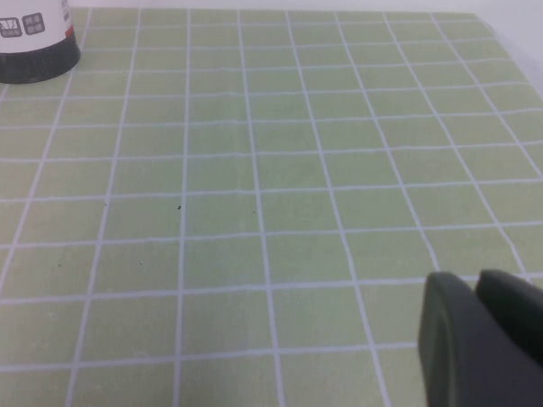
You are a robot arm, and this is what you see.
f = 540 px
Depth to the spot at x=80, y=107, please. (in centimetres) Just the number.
43.6
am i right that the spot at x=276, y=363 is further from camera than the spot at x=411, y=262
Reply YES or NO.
NO.
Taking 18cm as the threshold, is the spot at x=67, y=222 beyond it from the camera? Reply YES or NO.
YES.
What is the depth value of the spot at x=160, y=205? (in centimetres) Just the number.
35.6
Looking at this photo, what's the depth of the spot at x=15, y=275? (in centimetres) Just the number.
30.7
